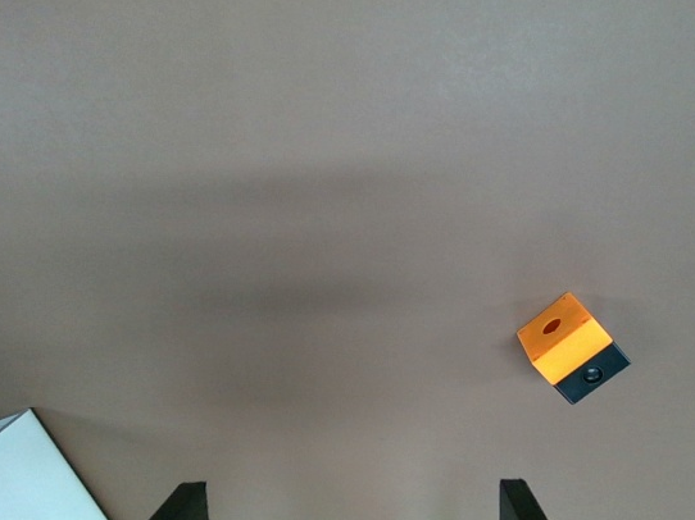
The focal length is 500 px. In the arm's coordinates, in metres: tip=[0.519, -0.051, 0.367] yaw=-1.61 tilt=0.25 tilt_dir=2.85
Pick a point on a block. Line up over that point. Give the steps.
Block: pixel (567, 343)
Spot straight below the gripper: (393, 239)
Error right in the image ≈ 0.164 m
Error up in the image ≈ -0.084 m
Image right, in the arm's axes = (cos(yaw), sin(yaw)) = (cos(-1.61), sin(-1.61)) = (-0.039, -0.999)
Image up, in the arm's axes = (-sin(yaw), cos(yaw)) = (0.999, -0.039)
Move = error right * image right + error up * image up = 0.164 * (-0.039, -0.999) + (-0.084) * (0.999, -0.039) = (-0.090, -0.161) m
Target = tip + move = (0.519, -0.051) + (-0.090, -0.161) = (0.429, -0.212) m
Length of the move = sqrt((-0.090)^2 + (-0.161)^2) = 0.184 m
Lined up to begin with (within 0.02 m)? 0.184 >= 0.02, so no
